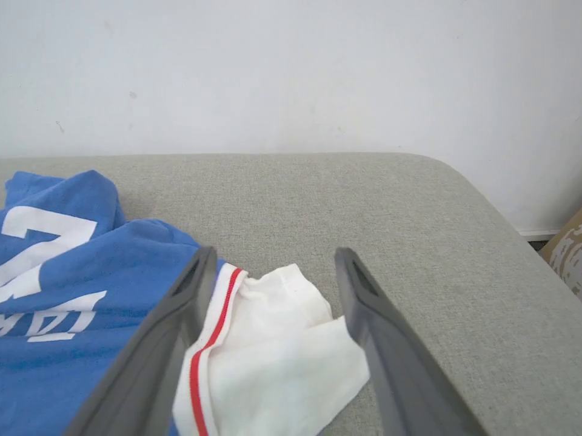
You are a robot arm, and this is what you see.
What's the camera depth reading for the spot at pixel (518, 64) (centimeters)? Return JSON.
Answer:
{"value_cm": 47.0}
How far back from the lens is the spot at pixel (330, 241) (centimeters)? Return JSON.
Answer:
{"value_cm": 28.1}
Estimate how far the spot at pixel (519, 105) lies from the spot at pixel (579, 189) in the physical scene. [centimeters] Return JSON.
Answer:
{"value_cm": 31.0}
